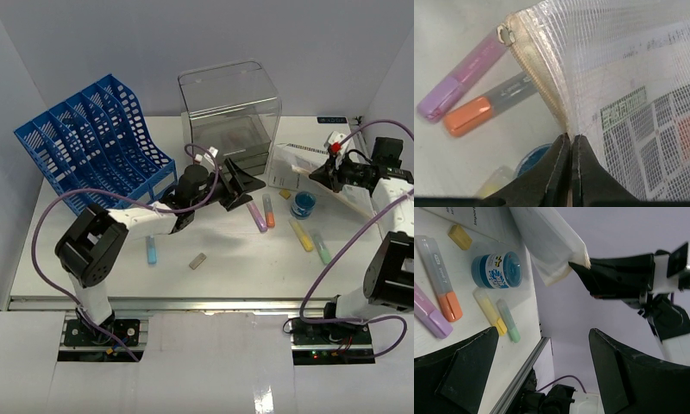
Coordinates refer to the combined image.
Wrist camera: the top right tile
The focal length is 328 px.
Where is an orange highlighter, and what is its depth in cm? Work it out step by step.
Pixel: (482, 107)
Endpoints: (483, 95), (494, 115)
Size in the image = sqrt((494 - 483)^2 + (115 - 95)^2) = 23 px
True size ≈ 2.2 cm
Distance from the camera = focal length * true size / size in the image = 328 * 2.2 / 23 = 31.4 cm
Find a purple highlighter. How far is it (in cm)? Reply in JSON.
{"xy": [461, 81], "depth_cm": 31.3}
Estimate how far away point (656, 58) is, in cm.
22.0
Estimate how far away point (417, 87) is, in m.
0.320
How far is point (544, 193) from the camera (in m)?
0.083
